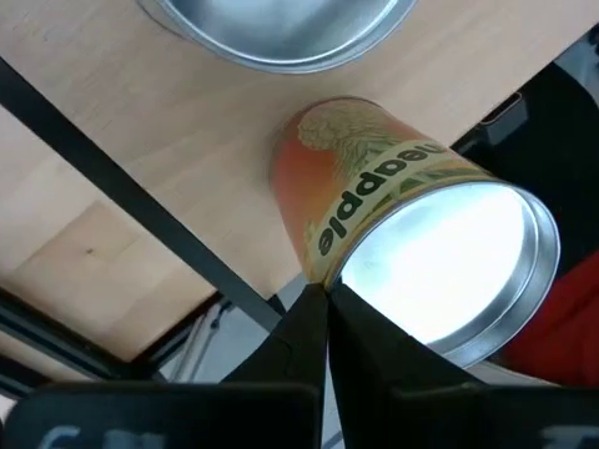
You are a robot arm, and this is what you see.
**Question:** Depth-wise, which is further back, the spot at (316, 75) or the spot at (322, 170)?
**Answer:** spot at (316, 75)

**Question:** the spot at (433, 200) or the spot at (26, 284) nearer to camera
**Answer:** spot at (433, 200)

**Question:** How far does the camera sit from the spot at (527, 205)? (in centimeters) Leave out the unit.
**Answer:** 12.1

**Question:** So is the spot at (483, 49) further from the camera than 59 centimeters, would you say?
**Answer:** Nope.

**Question:** Tell me the distance from the viewpoint to the spot at (482, 106). (in centimeters) Leave out the unit.
**Answer:** 25.4

